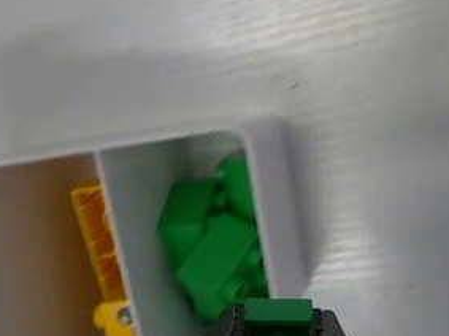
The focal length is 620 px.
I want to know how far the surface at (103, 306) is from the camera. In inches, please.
9.6 inches
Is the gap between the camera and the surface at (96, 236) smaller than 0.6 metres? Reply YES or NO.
YES
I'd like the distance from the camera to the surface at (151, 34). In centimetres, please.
30.3 centimetres
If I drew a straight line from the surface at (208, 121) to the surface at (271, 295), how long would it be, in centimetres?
10.2 centimetres
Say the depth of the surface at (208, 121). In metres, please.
0.302 metres
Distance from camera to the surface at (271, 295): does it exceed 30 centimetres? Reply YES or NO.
NO
